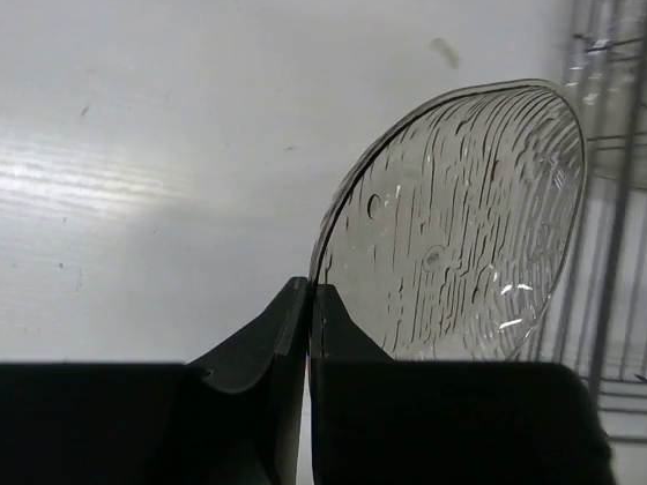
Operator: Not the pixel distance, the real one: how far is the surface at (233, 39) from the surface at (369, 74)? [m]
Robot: 0.104 meters
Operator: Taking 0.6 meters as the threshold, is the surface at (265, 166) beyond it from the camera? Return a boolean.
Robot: False
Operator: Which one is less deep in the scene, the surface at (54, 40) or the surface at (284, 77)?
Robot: The surface at (54, 40)
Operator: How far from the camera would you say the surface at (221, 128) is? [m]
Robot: 0.312 meters
